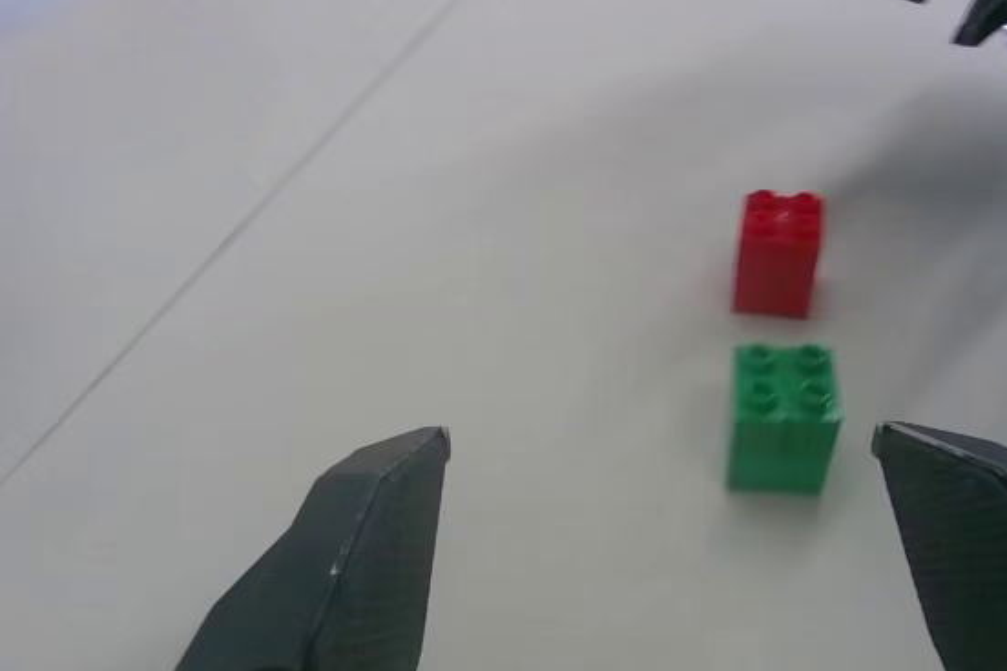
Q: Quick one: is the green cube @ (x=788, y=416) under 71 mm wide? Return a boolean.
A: true
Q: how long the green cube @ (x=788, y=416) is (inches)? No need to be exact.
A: 2 in
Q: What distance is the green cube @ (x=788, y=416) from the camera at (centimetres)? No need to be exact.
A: 21 cm
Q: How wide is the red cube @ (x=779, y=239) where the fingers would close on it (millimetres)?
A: 29 mm
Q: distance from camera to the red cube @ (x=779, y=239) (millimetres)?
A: 274 mm
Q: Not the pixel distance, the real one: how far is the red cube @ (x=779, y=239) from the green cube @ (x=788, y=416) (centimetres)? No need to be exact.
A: 9 cm
